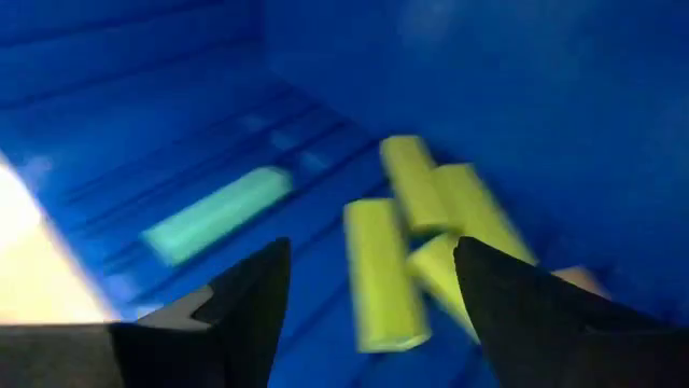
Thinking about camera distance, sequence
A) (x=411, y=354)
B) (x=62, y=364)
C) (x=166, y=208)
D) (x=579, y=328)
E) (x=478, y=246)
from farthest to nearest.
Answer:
1. (x=166, y=208)
2. (x=411, y=354)
3. (x=478, y=246)
4. (x=579, y=328)
5. (x=62, y=364)

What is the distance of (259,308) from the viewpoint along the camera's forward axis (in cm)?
7.4

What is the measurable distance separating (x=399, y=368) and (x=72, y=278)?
0.600 feet

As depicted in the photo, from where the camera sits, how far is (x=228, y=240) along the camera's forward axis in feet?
0.677

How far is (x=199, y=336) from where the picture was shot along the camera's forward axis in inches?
1.98

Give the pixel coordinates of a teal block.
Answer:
[216, 213]

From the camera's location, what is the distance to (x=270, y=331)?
3.27 inches

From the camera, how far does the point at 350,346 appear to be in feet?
0.557

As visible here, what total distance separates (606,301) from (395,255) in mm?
129

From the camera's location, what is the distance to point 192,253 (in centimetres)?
19.7

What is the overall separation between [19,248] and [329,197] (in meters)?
0.184

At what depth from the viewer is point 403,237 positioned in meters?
0.205

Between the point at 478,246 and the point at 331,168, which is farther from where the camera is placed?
the point at 331,168

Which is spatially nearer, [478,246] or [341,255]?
[478,246]

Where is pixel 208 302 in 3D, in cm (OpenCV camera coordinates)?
(-2.5, 2.0, 6.5)

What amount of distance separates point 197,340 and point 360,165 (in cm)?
20.5

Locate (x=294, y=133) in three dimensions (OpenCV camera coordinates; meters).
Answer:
(-0.038, -0.047, 0.267)

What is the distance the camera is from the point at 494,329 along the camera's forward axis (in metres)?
0.083
